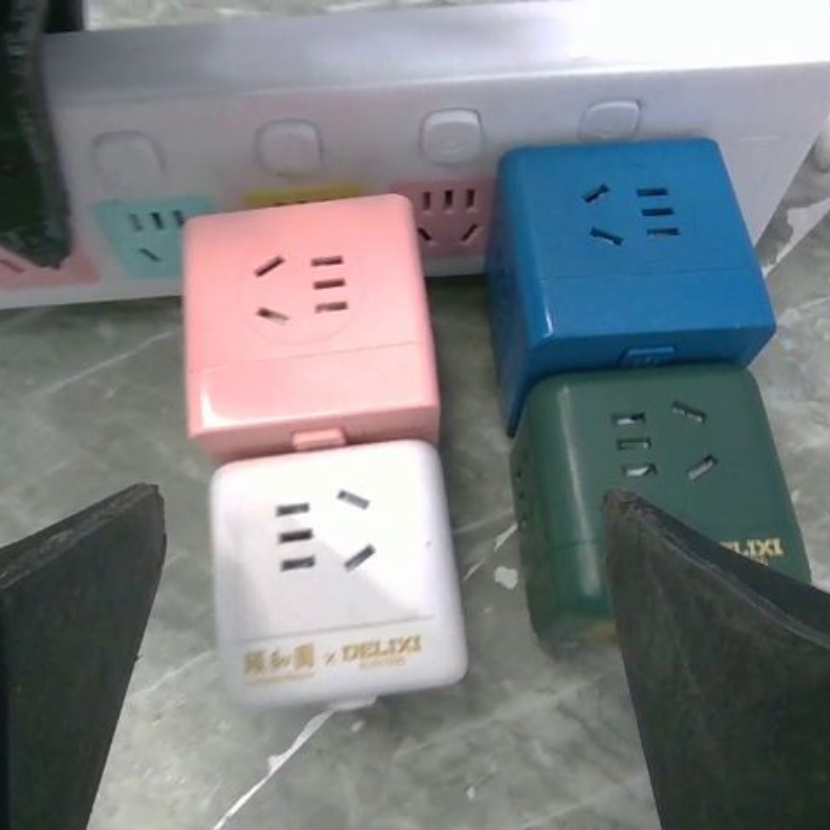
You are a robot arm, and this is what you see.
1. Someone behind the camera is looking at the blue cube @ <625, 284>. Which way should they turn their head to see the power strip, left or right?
Left
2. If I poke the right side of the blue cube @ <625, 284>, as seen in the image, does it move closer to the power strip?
Yes
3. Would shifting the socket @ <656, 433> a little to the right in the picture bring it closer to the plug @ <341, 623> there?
No
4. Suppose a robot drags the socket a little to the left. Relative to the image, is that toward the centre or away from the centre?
Toward the centre
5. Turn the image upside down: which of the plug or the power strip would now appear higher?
The plug
